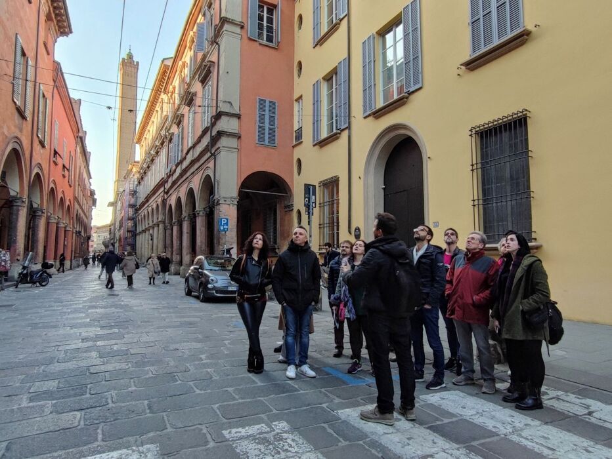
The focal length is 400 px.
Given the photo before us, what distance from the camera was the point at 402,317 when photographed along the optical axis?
3461 millimetres

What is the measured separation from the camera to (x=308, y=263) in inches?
192

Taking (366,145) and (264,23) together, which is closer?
(366,145)

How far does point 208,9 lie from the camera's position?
22.7 m

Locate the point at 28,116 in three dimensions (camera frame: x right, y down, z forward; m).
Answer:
(-12.68, -5.18, 18.47)

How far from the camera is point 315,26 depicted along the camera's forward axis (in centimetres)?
1758

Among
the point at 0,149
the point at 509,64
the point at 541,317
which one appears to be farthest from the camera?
the point at 0,149

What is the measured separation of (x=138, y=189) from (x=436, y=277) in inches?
2099

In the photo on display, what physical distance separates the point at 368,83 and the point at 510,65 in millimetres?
5578

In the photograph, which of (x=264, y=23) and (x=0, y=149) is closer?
(x=0, y=149)

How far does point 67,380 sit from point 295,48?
1890 cm

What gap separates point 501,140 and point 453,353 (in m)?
5.81

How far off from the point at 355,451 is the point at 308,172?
15483 mm

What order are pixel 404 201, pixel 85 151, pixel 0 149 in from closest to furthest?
pixel 404 201, pixel 0 149, pixel 85 151

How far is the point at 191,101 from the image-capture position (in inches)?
985

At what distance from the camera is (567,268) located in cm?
745

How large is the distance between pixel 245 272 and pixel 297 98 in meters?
16.1

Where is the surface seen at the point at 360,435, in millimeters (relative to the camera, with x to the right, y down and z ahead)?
(425, 1595, 3131)

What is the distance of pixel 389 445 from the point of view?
2967 millimetres

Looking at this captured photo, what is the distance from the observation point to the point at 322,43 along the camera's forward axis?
16.9m

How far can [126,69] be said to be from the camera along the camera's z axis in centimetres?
7650

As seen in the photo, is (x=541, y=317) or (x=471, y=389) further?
(x=471, y=389)

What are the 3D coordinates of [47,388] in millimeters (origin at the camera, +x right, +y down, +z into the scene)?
(-2672, 1647, 4180)
